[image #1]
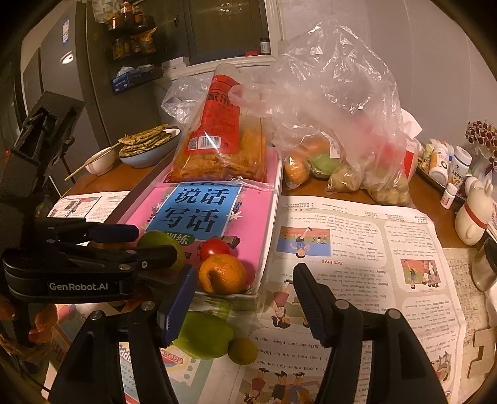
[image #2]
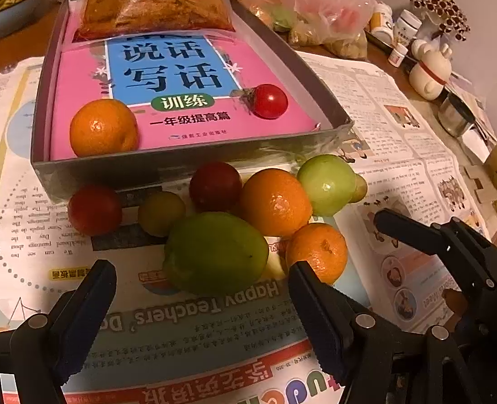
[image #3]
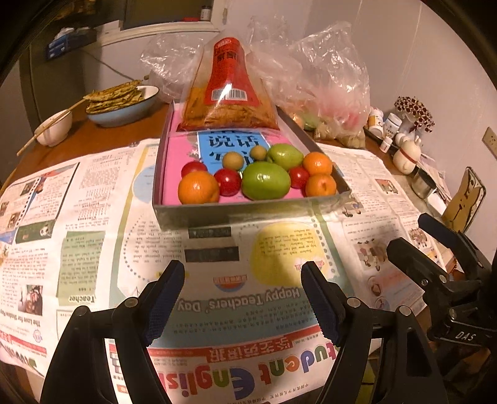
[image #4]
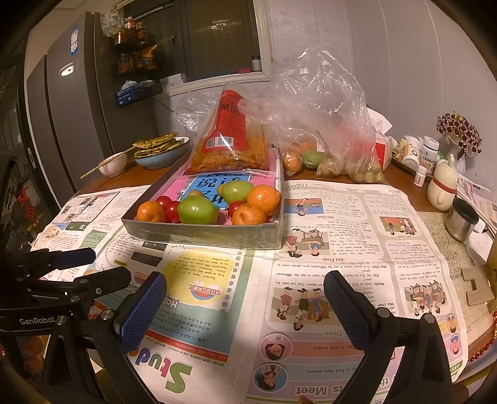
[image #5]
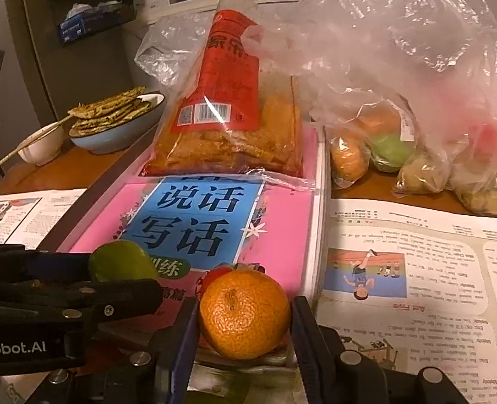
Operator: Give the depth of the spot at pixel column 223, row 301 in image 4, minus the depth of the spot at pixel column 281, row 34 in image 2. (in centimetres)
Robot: -18.2
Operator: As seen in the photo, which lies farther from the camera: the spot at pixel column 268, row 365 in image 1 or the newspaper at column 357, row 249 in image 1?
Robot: newspaper at column 357, row 249 in image 1
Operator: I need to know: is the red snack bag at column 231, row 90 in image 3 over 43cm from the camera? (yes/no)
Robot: No
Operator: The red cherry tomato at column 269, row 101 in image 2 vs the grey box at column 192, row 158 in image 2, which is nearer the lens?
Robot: grey box
